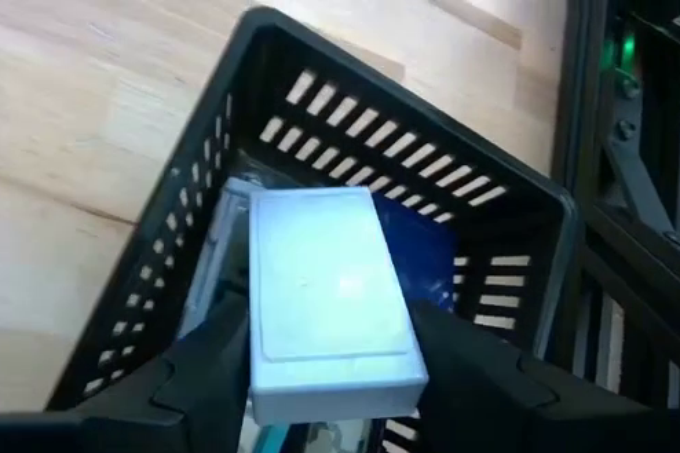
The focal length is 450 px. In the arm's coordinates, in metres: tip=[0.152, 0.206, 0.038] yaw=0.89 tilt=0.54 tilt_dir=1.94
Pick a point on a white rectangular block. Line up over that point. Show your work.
White rectangular block: at (331, 296)
Spot straight below the gripper: (336, 322)
Error right in the picture ~ -0.005 m
Error up in the picture ~ 0.006 m
Picture right, in the arm's axes = (cos(yaw), sin(yaw)) = (cos(0.89), sin(0.89)) = (0.629, 0.777)
Picture up, in the arm's axes = (-sin(yaw), cos(yaw)) = (-0.777, 0.629)
Move = error right * picture right + error up * picture up = -0.005 * (0.629, 0.777) + 0.006 * (-0.777, 0.629) = (-0.008, 0.000) m
New position = tip + move = (0.152, 0.206) + (-0.008, 0.000) = (0.144, 0.206) m
Distance to move = sqrt((-0.008)**2 + 0.000**2) = 0.008 m
Lined up already (within 0.02 m)? 0.008 < 0.02, so yes
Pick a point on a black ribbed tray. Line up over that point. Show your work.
Black ribbed tray: at (503, 193)
Spot straight below the gripper: (336, 322)
Error right in the picture ~ 0.062 m
Error up in the picture ~ 0.038 m
Picture right, in the arm's axes = (cos(yaw), sin(yaw)) = (cos(0.89), sin(0.89)) = (0.629, 0.777)
Picture up, in the arm's axes = (-sin(yaw), cos(yaw)) = (-0.777, 0.629)
Move = error right * picture right + error up * picture up = 0.062 * (0.629, 0.777) + 0.038 * (-0.777, 0.629) = (0.009, 0.072) m
New position = tip + move = (0.152, 0.206) + (0.009, 0.072) = (0.161, 0.278) m
Distance to move = sqrt(0.009**2 + 0.072**2) = 0.073 m
Lined up already (within 0.02 m)? 0.073 >= 0.02, so no
